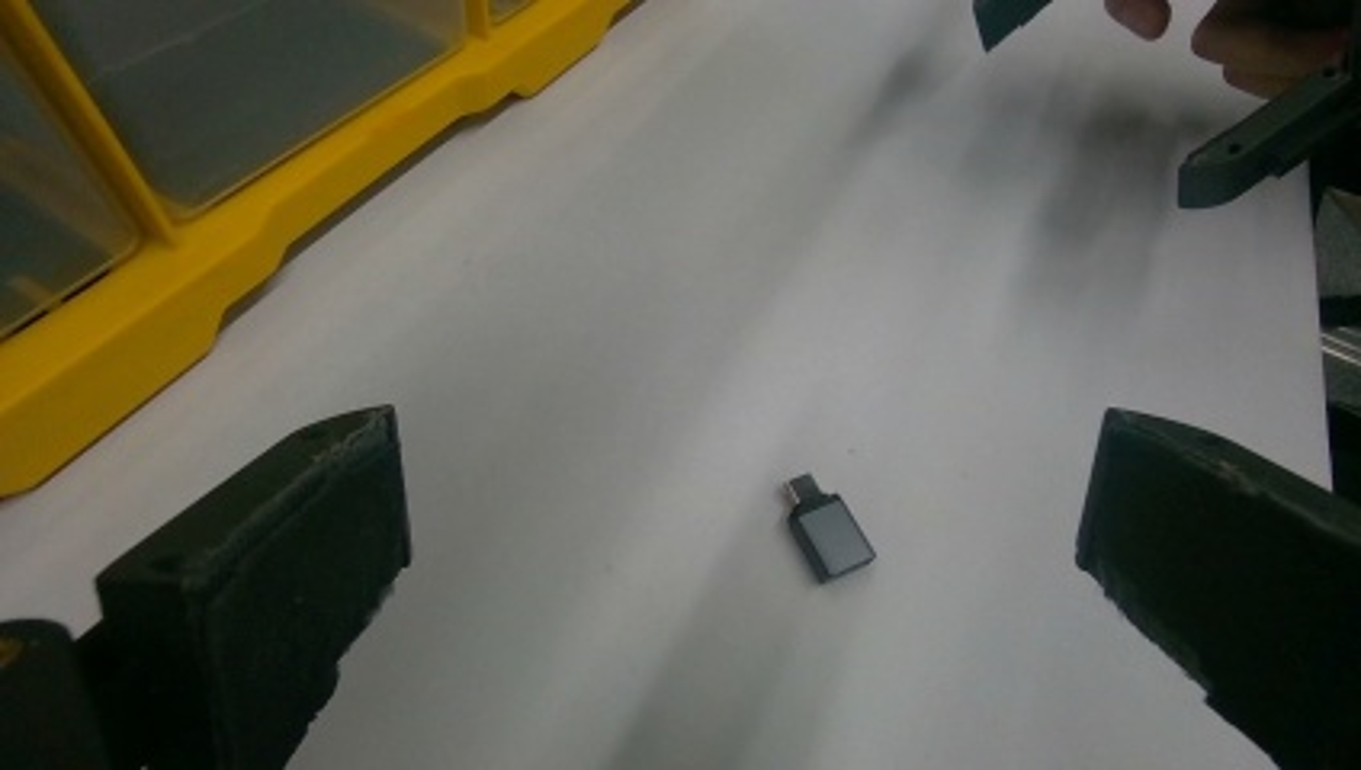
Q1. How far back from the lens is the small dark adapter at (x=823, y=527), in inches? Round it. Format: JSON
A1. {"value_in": 7}

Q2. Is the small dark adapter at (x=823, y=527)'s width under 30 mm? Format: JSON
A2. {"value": true}

